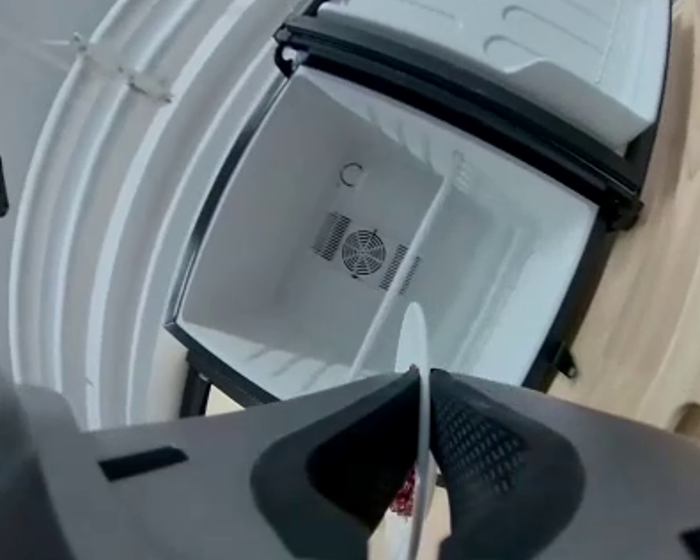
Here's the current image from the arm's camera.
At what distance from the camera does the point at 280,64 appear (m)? 0.287 meters.
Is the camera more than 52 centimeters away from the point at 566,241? No.
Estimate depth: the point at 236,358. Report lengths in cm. 35.2 centimeters.
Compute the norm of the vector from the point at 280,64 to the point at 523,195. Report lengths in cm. 36.5 centimeters.
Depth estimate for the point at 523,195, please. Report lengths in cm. 28.7 centimeters.
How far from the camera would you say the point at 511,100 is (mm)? 184 millimeters.
